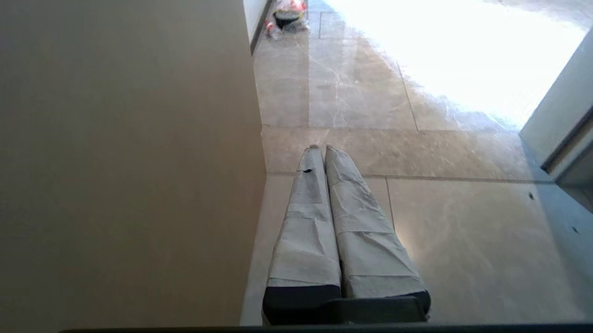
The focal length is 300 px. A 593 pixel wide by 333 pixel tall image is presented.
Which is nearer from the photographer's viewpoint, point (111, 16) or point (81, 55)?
point (81, 55)

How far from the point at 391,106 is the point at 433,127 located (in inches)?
7.61

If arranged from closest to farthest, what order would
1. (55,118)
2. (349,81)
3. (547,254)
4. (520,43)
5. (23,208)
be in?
1. (23,208)
2. (55,118)
3. (547,254)
4. (349,81)
5. (520,43)

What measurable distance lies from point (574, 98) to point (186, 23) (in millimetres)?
1068

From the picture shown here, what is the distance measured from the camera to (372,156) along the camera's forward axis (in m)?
1.068

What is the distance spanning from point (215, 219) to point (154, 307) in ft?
0.663

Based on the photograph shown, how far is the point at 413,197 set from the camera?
93.8 centimetres

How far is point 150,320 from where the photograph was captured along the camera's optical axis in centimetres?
32.5

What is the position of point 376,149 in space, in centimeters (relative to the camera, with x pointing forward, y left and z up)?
(109.0, -29.0, 8.4)

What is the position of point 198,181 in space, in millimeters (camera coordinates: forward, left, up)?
(446, 144, -14)

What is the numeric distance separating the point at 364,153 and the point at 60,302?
0.969 m

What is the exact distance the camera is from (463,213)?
2.926 feet

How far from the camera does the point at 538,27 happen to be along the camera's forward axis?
1.730 meters

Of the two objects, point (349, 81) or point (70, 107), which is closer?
point (70, 107)

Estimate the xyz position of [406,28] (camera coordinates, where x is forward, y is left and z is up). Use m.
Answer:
(1.779, -0.652, 0.851)

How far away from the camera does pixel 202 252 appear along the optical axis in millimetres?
468

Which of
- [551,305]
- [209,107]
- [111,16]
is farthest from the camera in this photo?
[551,305]

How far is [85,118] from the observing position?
0.746 ft

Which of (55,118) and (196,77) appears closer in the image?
(55,118)

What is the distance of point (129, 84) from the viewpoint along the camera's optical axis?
11.04 inches

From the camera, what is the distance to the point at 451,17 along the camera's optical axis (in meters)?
1.873

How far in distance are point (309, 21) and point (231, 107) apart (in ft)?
5.091

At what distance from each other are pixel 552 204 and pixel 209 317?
101.0 centimetres
